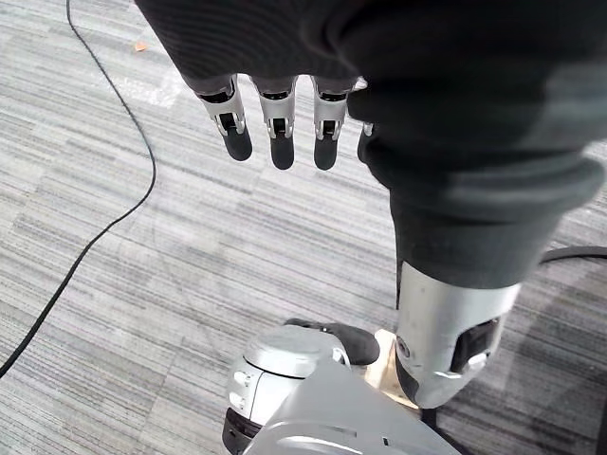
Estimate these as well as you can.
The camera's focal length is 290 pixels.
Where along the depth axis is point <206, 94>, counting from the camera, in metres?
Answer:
about 0.120m
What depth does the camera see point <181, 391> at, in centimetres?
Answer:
about 53.7cm
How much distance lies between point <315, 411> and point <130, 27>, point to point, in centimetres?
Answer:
about 103.9cm
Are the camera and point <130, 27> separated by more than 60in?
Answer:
nope
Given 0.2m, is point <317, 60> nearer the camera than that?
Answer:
yep
